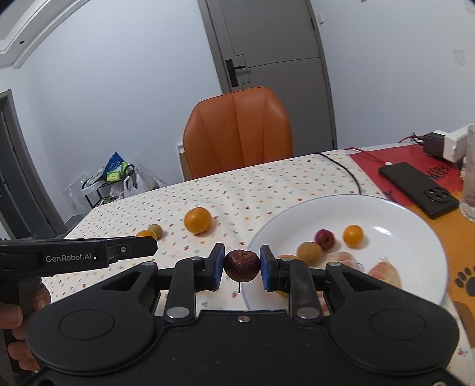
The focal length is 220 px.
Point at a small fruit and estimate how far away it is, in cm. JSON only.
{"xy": [196, 220], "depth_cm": 32.8}
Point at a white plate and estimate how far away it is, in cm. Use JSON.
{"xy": [398, 236], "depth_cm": 20.8}
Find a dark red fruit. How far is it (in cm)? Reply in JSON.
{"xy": [324, 237], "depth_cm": 23.4}
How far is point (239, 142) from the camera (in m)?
1.002
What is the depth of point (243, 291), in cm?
18.5
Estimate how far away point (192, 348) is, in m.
0.043
